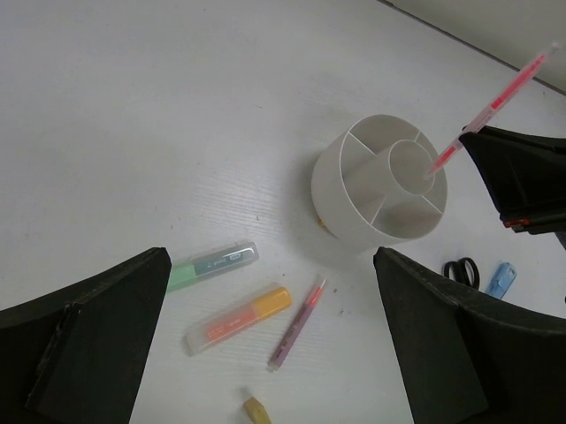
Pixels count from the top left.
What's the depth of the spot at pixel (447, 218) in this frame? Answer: Estimated at 0.525 meters.
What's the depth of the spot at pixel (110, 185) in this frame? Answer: Estimated at 0.357 meters.
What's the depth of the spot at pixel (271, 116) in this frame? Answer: Estimated at 0.447 meters.
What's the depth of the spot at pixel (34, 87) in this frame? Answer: Estimated at 0.350 meters.
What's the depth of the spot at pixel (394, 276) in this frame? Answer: Estimated at 0.127 meters.
